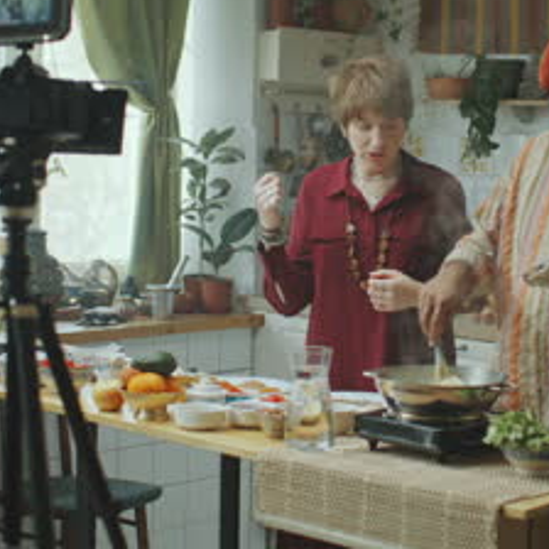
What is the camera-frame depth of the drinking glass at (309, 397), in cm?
275.2
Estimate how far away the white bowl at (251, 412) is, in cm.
295.9
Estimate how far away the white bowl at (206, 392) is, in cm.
312.1
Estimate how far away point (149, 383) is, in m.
3.037
